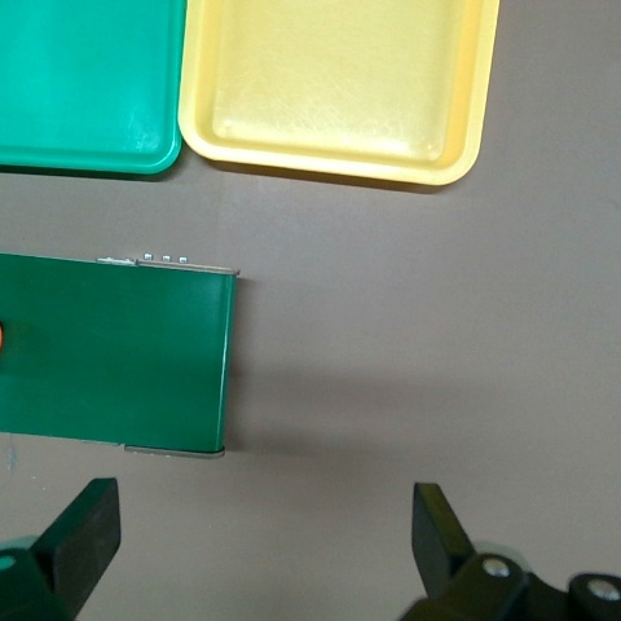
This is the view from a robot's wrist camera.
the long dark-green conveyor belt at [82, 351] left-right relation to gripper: Left
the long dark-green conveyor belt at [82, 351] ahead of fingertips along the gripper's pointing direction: 25.0cm
